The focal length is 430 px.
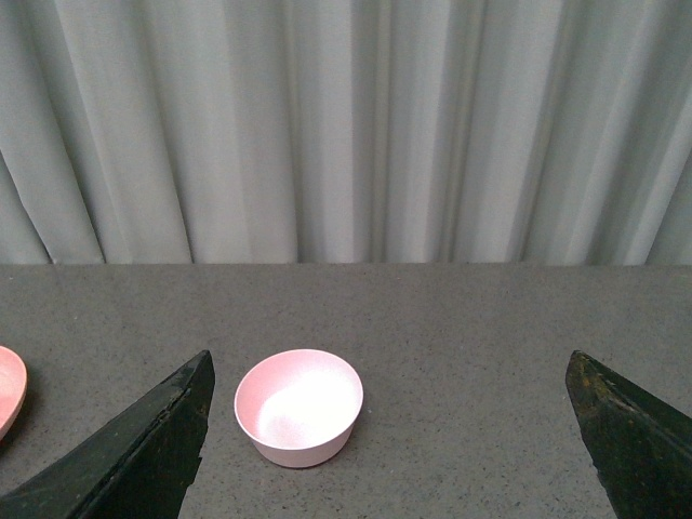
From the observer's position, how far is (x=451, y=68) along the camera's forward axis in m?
0.581

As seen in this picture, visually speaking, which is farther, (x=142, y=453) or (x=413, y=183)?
(x=413, y=183)

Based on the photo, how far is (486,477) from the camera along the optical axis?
387mm

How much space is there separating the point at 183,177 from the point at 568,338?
0.589m

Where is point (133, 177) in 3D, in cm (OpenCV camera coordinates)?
(-31.2, -12.7, 62.8)

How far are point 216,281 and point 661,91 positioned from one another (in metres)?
0.709

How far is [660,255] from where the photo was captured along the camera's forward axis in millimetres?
735

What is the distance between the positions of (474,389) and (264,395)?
0.229m

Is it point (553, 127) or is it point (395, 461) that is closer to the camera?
point (395, 461)

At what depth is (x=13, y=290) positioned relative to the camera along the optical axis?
644 mm

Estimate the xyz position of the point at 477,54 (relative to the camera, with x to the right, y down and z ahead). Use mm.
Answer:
(181, -290, 590)

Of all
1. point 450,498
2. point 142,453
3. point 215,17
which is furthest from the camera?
point 215,17

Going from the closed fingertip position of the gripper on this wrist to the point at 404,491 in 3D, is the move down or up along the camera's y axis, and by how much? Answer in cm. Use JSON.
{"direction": "down", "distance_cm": 17.7}

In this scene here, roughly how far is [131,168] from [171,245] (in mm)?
137

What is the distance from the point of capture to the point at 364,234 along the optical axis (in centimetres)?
71.0

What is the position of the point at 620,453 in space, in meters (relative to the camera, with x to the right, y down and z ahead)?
(0.053, 0.036, 0.082)

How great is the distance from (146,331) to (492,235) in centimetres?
54.6

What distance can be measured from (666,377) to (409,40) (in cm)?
52.9

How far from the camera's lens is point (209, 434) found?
43.2 cm

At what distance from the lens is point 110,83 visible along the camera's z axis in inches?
22.00

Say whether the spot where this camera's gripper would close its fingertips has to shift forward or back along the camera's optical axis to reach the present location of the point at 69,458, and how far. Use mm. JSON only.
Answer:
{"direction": "back", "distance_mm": 36}

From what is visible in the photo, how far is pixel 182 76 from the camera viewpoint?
0.572 m

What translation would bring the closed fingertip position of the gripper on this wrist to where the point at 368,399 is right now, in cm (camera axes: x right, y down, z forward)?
(1.6, 12.4, 36.8)

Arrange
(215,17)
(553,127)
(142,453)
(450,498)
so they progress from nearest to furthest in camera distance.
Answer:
1. (142,453)
2. (450,498)
3. (215,17)
4. (553,127)

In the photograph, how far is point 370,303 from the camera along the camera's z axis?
24.51 inches

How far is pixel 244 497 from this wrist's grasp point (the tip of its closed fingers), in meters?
0.341
